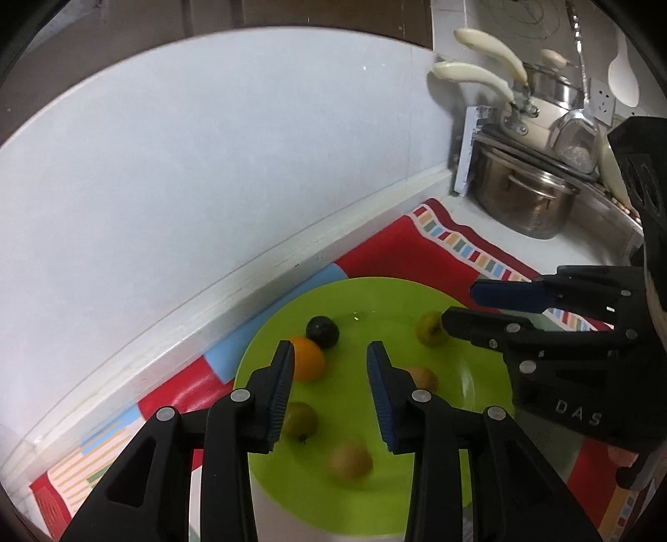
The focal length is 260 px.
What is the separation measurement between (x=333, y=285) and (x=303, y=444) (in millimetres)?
144

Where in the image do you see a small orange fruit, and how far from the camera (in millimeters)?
[309,359], 183 millimeters

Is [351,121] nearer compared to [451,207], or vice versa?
[351,121]

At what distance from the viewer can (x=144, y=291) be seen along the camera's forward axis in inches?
6.00

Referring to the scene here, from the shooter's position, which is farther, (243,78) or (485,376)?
(485,376)

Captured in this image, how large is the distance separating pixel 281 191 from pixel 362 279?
0.365ft

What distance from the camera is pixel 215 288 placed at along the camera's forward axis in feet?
0.654

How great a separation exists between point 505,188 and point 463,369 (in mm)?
286

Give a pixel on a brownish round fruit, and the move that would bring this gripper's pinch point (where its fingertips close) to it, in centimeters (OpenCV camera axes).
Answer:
(350, 461), offset (1.4, 8.1, 0.6)

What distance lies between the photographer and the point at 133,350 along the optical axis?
161mm

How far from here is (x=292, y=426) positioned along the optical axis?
15.0 cm

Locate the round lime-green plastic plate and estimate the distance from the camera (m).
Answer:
(480, 375), 0.173 m

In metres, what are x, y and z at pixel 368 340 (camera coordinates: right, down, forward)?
(0.033, 0.050, 0.216)

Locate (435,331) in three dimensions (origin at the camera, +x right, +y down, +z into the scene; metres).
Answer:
(0.086, 0.040, 0.193)

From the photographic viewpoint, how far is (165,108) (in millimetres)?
101

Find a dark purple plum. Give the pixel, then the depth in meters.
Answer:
(322,330), 0.199 meters

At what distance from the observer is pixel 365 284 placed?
0.242m

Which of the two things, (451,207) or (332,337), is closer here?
(332,337)

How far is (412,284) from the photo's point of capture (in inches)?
9.33

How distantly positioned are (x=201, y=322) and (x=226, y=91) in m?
0.176

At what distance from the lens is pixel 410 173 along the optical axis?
317 millimetres
